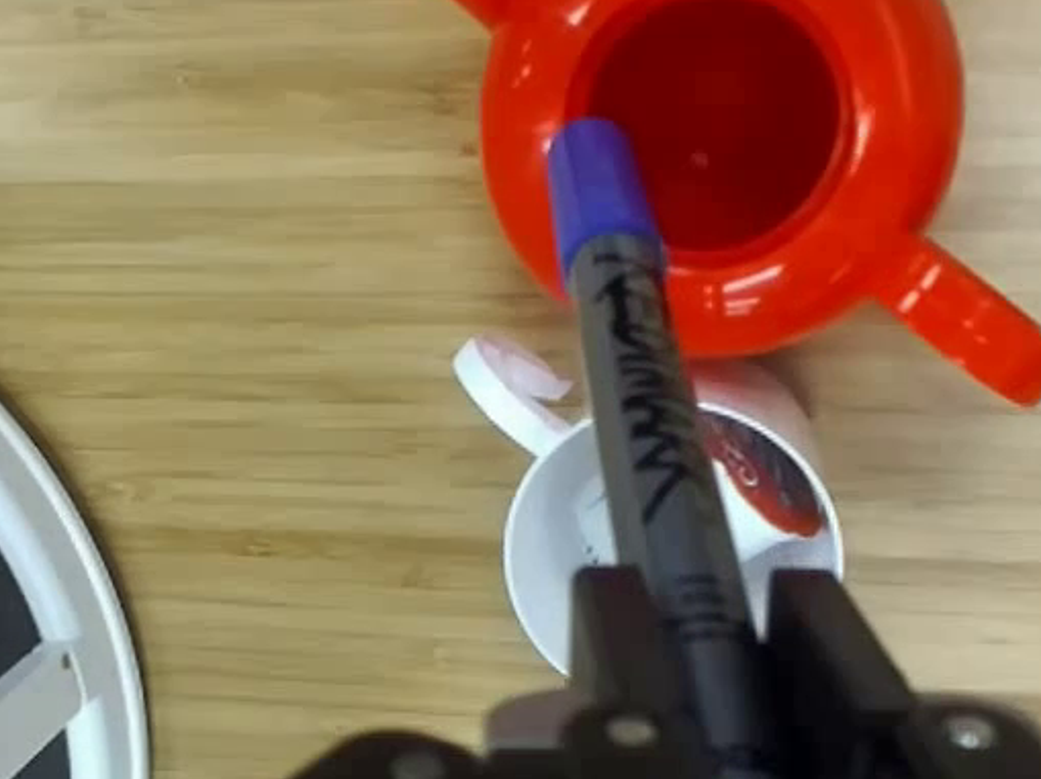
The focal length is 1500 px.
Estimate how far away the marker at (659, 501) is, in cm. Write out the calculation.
True size ≈ 1.3 cm
Edges: (611, 513), (716, 487)
Apparent size = √((716 - 611)² + (513 - 487)²) = 108 px
Distance from the camera = focal length · true size / apparent size = 1500 · 1.3 / 108 = 18.1 cm
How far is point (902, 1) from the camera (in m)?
0.283
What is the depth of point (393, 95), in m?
0.394
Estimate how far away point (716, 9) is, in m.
0.302
